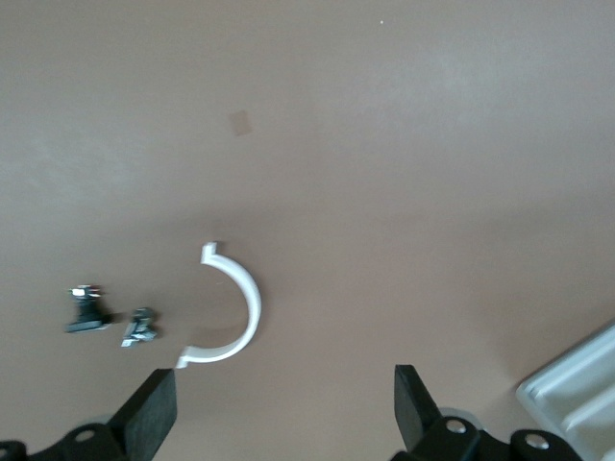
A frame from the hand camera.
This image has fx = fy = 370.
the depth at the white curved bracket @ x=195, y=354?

around 0.548 m

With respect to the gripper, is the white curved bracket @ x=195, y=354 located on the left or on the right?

left

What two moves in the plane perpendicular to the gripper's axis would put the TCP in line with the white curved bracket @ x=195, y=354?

left by 0.160 m and down by 0.149 m

